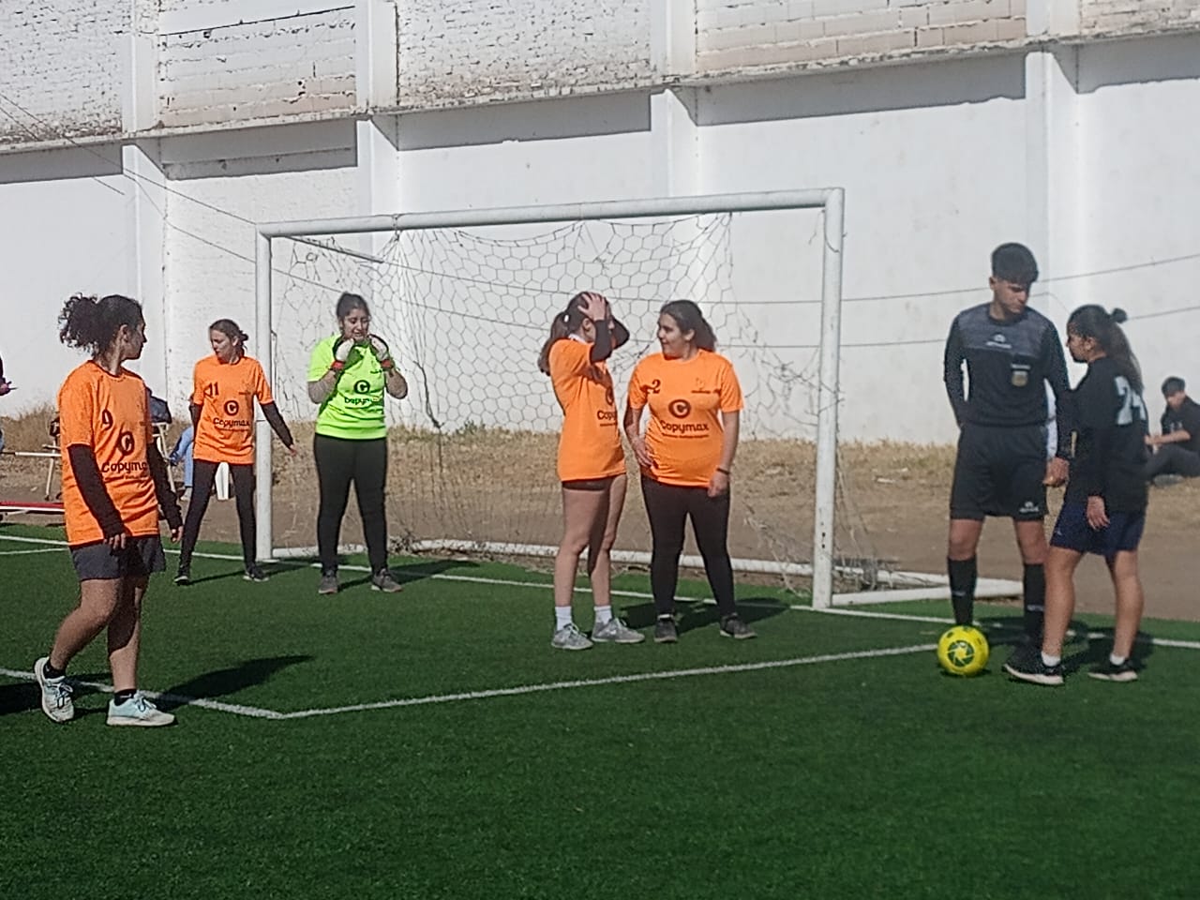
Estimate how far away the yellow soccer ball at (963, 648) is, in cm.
902.3
